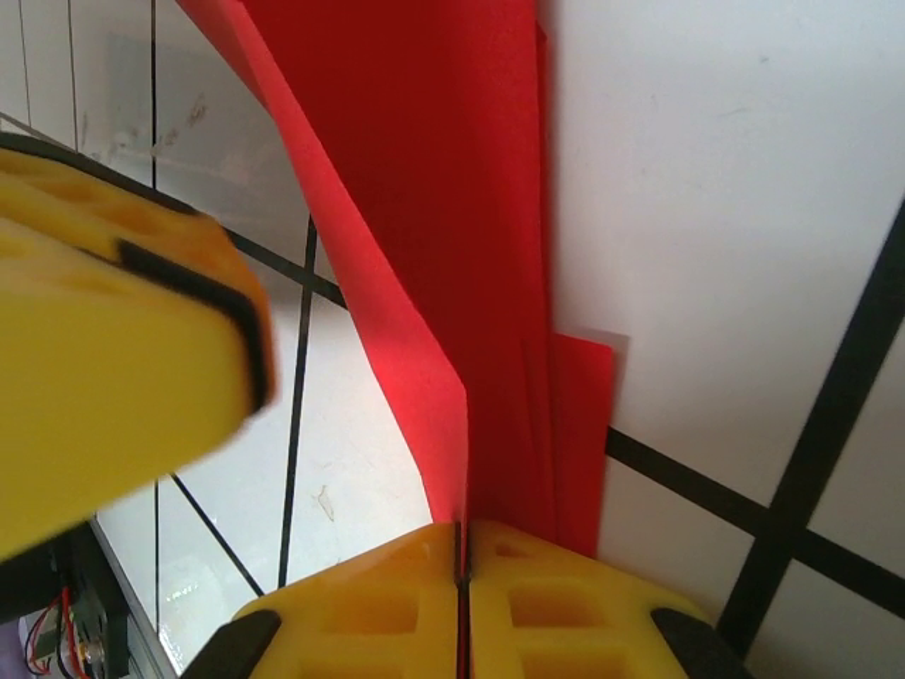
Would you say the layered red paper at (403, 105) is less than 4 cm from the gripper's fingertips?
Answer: no
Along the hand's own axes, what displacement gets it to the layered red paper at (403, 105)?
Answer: left by 0.9 cm, up by 6.7 cm, forward by 2.2 cm
